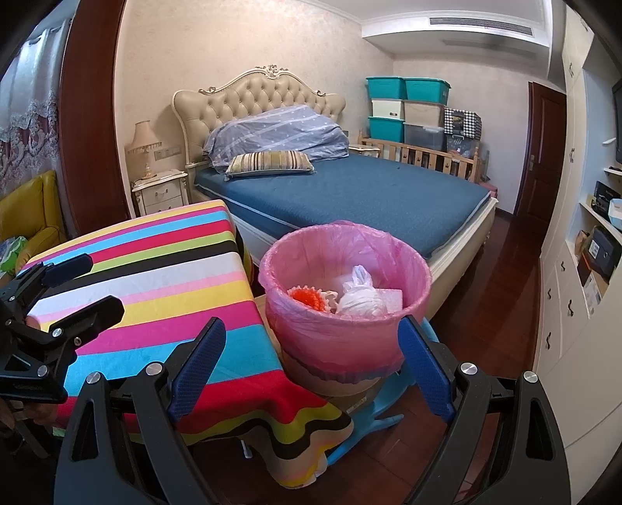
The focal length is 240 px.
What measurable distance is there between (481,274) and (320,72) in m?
2.783

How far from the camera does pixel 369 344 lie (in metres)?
0.230

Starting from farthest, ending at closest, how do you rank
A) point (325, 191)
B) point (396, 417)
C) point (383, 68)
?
point (383, 68) > point (325, 191) > point (396, 417)

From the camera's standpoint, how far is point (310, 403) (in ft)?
0.794

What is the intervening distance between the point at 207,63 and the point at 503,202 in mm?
4063

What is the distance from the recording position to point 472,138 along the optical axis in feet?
6.743

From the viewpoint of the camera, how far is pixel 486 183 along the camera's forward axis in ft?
8.357

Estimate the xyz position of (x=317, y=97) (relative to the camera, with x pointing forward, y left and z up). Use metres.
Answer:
(2.340, -0.053, 1.843)

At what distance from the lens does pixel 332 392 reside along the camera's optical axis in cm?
29.3

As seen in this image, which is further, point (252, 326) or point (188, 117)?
point (188, 117)

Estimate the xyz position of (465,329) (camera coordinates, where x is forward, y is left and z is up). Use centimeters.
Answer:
(106.8, -82.8, -39.6)

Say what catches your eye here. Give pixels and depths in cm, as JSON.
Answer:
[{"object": "bin", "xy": [346, 307], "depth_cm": 29.7}, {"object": "wide blue bed", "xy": [350, 198], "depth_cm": 101.0}]

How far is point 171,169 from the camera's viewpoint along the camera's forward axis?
1.727 meters

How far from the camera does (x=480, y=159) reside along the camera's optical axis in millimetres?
2191

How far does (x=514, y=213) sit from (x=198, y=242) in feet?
12.420

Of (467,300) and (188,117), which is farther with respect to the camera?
(188,117)

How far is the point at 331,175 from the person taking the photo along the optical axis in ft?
4.545

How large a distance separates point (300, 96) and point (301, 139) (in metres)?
0.864
